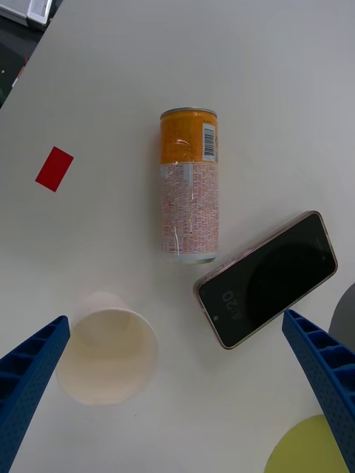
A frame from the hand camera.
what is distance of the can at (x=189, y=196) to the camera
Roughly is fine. Around 0.25 m.
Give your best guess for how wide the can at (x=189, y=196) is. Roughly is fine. I'd say 0.05 m.
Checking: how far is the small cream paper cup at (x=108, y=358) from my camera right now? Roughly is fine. Depth: 0.26 m.
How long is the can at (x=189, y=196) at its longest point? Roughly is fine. It measures roughly 0.13 m.
